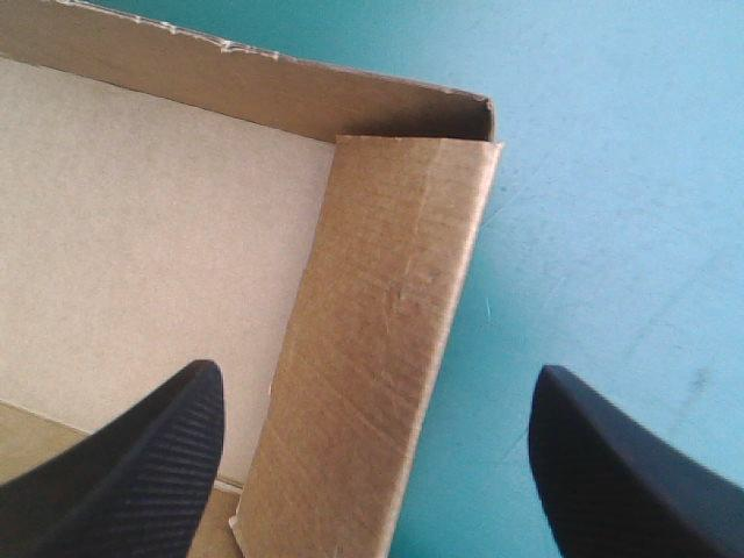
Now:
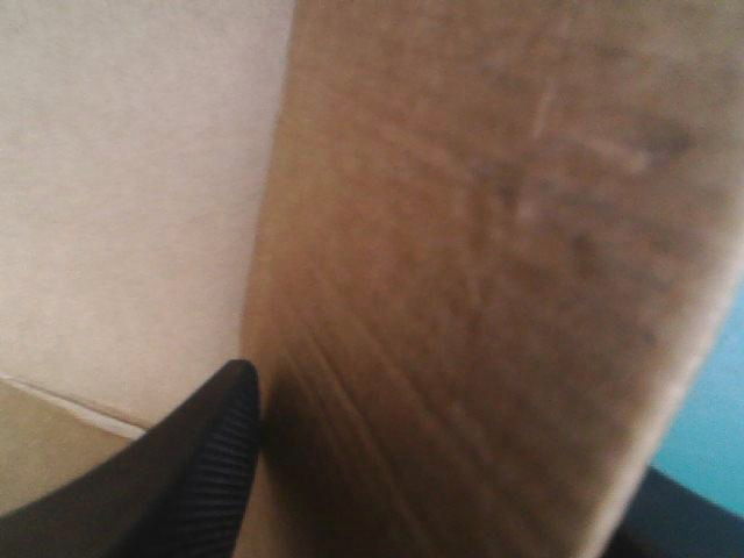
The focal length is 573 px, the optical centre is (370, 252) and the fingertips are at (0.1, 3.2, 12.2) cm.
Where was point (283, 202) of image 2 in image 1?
[305, 311]
